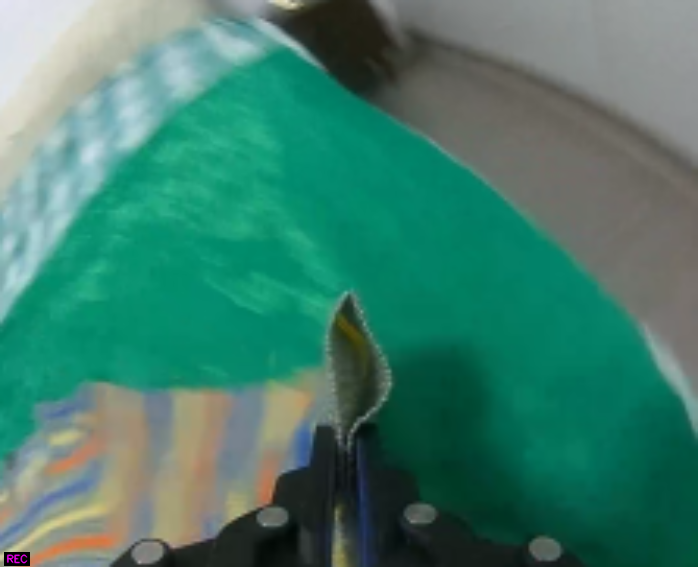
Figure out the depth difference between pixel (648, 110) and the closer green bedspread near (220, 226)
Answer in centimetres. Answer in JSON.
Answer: {"answer_cm": 29.2}
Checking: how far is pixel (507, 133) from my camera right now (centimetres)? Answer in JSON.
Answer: {"answer_cm": 98.5}
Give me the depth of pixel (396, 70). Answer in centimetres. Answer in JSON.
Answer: {"answer_cm": 143.3}
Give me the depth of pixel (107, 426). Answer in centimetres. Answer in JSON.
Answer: {"answer_cm": 27.4}
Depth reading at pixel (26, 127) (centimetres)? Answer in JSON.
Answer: {"answer_cm": 112.0}
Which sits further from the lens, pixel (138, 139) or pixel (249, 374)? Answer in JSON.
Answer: {"answer": "pixel (138, 139)"}
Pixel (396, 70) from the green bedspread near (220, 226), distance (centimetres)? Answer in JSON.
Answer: {"answer_cm": 138.0}
